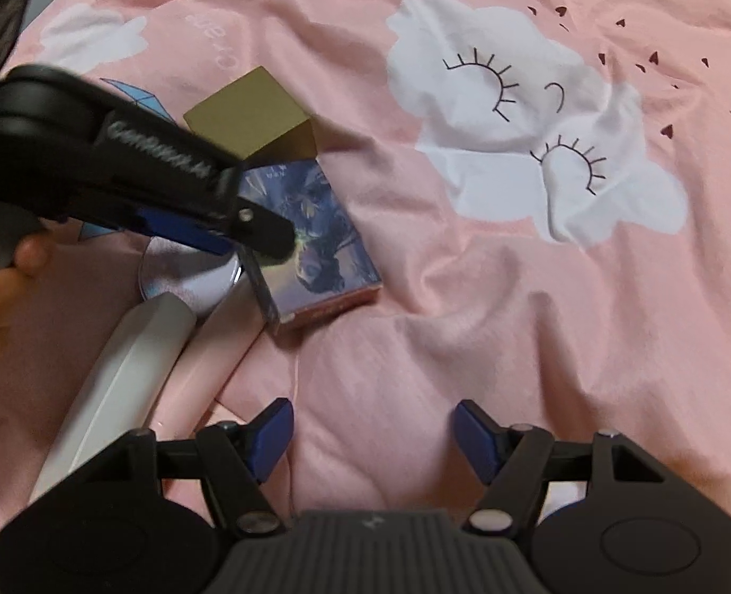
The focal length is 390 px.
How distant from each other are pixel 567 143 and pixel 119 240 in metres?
0.304

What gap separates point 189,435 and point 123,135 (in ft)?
0.533

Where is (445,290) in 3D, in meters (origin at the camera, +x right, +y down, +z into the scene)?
(0.039, -0.003, 0.193)

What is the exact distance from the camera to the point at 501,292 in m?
0.171

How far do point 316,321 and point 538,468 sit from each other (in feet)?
0.505

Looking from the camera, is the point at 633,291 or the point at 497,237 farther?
the point at 497,237

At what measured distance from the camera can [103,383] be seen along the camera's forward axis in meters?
0.160

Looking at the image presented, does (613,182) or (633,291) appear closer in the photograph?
(633,291)

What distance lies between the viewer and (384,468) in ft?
0.584

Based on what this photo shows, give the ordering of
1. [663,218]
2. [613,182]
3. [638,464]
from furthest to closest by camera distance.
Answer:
[613,182] → [663,218] → [638,464]

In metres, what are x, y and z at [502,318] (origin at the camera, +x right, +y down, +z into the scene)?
(0.058, 0.009, 0.162)

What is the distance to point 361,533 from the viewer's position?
5.0cm

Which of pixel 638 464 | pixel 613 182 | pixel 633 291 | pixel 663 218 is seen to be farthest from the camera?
pixel 613 182

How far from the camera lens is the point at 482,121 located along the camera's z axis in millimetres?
235

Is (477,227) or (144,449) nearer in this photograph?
(144,449)

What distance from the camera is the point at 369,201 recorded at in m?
0.215

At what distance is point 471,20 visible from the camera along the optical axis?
232 millimetres

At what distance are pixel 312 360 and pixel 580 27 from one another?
14.61 inches

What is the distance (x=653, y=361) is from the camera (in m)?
0.136

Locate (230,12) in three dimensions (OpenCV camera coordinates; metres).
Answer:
(-0.116, -0.244, 0.262)

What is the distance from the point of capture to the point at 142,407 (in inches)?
6.67

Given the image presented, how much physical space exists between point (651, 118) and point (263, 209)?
0.269 metres

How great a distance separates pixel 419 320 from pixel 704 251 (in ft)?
0.565
